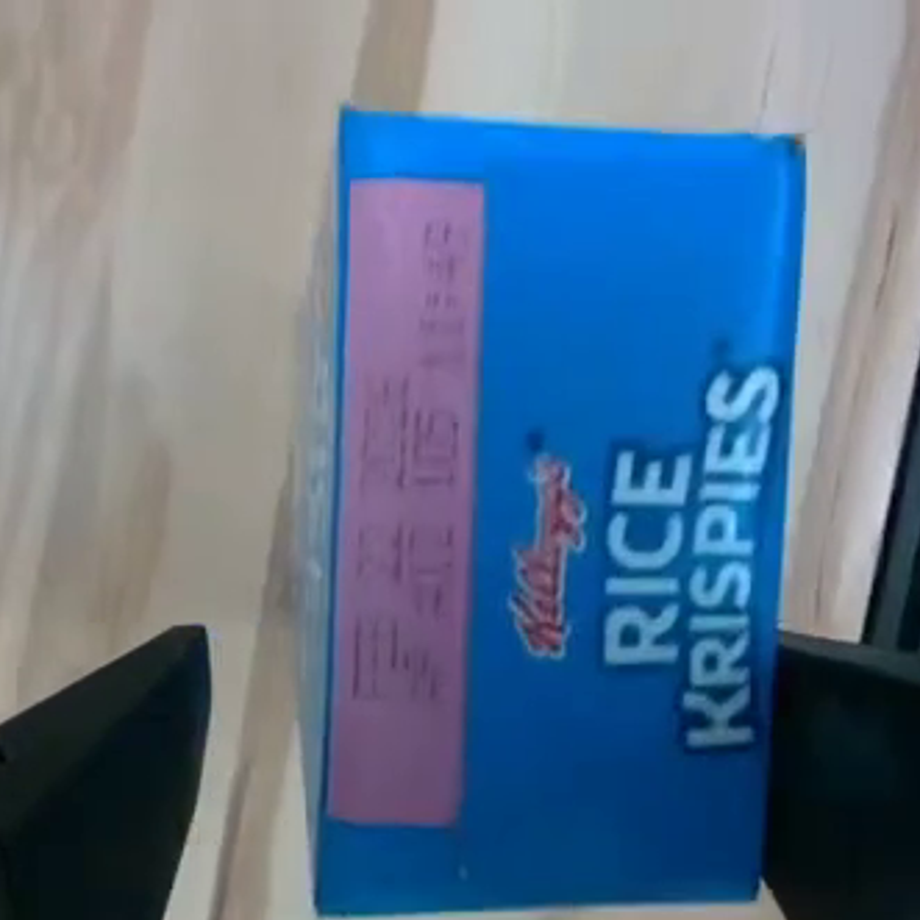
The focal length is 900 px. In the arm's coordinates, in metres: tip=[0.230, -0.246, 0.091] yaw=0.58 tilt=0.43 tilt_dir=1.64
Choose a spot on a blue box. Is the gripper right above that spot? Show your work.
Blue box: pixel (551, 515)
Spot straight below the gripper: (441, 665)
Offset right in the image ≈ -0.003 m
Offset up in the image ≈ 0.017 m
Image right, in the arm's axes = (cos(yaw), sin(yaw)) = (cos(0.58), sin(0.58)) = (0.836, 0.548)
Image up, in the arm's axes = (-sin(yaw), cos(yaw)) = (-0.548, 0.836)
Move = offset right · image right + offset up · image up = -0.003 · (0.836, 0.548) + 0.017 · (-0.548, 0.836) = (-0.012, 0.013) m
Goal = tip + move = (0.230, -0.246) + (-0.012, 0.013) = (0.218, -0.233) m
Length of the move = √((-0.012)² + 0.013²) = 0.018 m
Lined up (within 0.02 m)? 0.018 < 0.02, so yes
